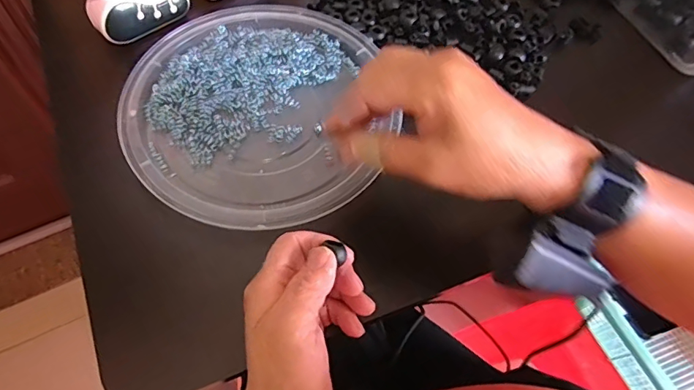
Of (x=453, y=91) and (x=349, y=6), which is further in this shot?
(x=349, y=6)

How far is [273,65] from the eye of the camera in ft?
1.40

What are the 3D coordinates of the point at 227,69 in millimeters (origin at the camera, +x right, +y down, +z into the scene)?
(-112, -116, 420)

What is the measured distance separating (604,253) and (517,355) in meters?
0.45

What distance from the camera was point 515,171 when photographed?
0.862 ft

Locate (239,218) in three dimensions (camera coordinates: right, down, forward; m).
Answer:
(-0.083, 0.018, 0.342)

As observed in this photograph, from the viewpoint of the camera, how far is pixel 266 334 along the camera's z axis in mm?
236

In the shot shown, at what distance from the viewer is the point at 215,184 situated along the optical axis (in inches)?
14.42

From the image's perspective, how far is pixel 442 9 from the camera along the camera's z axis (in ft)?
1.57

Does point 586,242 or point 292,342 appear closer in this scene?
point 292,342

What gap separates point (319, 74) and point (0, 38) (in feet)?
1.34

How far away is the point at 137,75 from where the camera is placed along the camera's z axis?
40.6cm

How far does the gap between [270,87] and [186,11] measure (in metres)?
0.13

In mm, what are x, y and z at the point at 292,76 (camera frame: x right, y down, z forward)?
(-53, -109, 424)

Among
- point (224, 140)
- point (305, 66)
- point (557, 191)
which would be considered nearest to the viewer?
point (557, 191)

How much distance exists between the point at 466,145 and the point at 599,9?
339 mm

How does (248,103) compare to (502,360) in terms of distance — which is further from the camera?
(502,360)

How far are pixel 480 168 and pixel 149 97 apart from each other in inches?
11.48

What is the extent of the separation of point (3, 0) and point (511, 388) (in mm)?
651

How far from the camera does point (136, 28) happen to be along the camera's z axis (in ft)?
1.39

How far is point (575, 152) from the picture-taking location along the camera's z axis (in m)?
0.28

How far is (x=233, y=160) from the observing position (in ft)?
1.25

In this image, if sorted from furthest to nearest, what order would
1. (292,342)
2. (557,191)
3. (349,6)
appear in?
(349,6)
(557,191)
(292,342)
